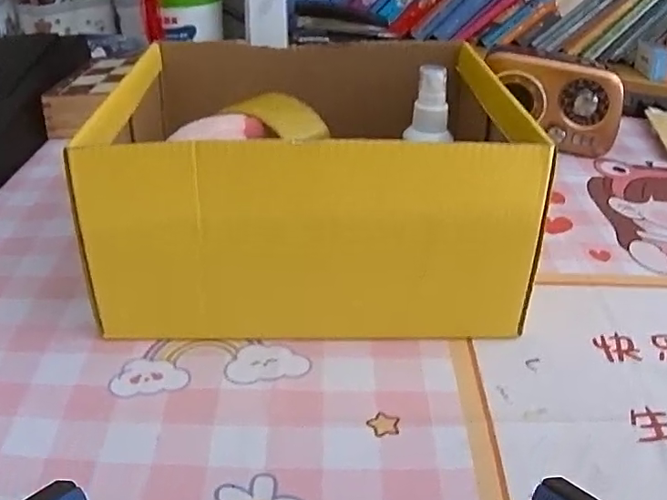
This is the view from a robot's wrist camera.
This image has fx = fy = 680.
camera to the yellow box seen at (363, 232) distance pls 0.336 m
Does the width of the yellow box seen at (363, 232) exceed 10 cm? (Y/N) Y
